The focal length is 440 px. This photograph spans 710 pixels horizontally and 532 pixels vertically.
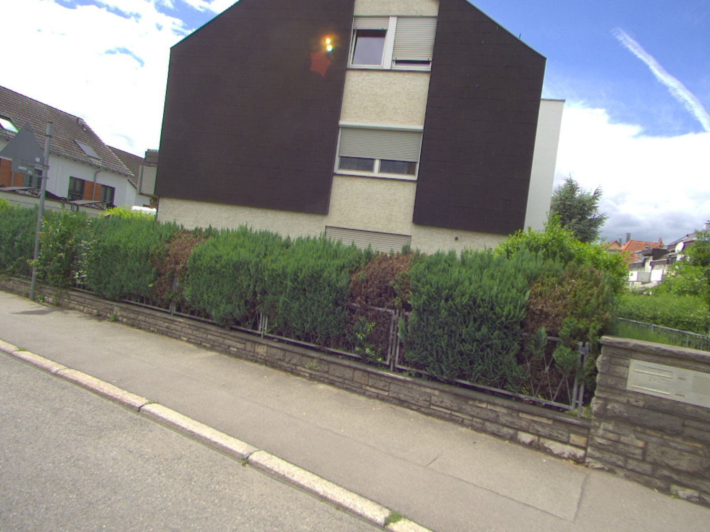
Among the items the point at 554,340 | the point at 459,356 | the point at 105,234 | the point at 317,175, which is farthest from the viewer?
the point at 317,175

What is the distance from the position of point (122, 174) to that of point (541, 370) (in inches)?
1529

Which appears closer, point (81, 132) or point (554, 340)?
point (554, 340)

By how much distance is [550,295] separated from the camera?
430 cm

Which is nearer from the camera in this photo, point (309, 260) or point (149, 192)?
point (309, 260)

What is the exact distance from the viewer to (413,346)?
4.89 m

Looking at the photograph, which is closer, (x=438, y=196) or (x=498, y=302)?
(x=498, y=302)

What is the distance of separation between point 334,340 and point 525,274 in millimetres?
2428

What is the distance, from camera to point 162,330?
281 inches

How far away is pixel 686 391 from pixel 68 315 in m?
9.12

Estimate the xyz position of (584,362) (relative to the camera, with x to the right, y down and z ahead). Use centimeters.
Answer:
(216, 88, 401)

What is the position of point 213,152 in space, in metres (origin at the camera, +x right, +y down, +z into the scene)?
(-4.04, -3.11, 12.78)

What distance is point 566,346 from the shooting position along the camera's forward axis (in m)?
4.07

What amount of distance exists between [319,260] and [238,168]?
7799 mm

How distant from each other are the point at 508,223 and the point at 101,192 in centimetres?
3426

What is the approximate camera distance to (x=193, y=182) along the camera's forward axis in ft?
42.3

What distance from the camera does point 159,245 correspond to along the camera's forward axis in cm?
756

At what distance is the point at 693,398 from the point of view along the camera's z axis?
11.2ft

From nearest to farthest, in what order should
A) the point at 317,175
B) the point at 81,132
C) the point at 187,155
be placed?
the point at 317,175 < the point at 187,155 < the point at 81,132

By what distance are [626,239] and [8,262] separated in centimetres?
6747

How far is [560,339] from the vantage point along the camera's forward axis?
413cm

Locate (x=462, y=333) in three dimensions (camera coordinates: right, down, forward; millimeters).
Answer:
(1140, 685, 4570)

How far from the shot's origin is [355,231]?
11.8m
